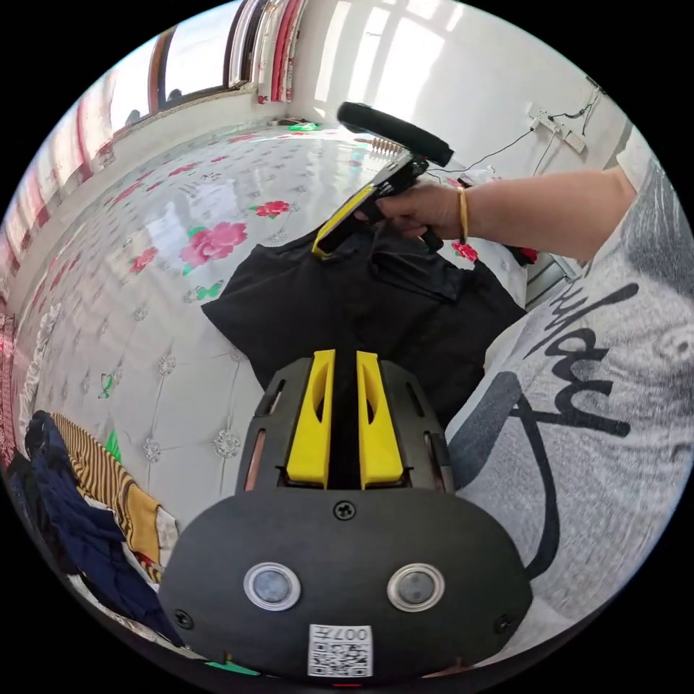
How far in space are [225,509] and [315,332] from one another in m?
0.24

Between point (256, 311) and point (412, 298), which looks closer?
point (256, 311)

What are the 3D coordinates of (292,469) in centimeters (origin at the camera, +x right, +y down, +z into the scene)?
(-1.9, 3.9, 6.1)

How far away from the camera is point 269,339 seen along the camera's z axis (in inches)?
10.31

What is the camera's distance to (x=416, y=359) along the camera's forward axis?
0.29m

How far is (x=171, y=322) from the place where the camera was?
0.840ft

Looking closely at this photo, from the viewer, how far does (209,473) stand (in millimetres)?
189

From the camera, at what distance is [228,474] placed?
7.66 inches

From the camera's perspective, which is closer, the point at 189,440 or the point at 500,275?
the point at 189,440

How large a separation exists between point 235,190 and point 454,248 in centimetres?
64.6

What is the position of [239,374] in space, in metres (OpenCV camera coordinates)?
(-0.145, 0.028, 0.247)

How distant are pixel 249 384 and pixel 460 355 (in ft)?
1.04

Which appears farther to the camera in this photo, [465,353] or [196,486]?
[465,353]

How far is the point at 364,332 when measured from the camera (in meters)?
0.29

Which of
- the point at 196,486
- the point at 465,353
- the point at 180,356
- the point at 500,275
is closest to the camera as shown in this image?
the point at 196,486

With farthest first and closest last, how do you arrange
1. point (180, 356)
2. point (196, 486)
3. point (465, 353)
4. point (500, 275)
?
point (500, 275) > point (465, 353) > point (180, 356) > point (196, 486)

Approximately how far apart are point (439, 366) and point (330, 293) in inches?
7.97

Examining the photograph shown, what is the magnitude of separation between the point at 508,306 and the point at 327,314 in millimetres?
394

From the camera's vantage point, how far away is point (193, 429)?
206 millimetres

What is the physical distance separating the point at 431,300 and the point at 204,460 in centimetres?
43.0

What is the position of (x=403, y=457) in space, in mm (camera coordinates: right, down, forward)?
(19, 37, 65)

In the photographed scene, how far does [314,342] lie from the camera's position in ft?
0.87

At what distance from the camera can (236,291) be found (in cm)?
27.9
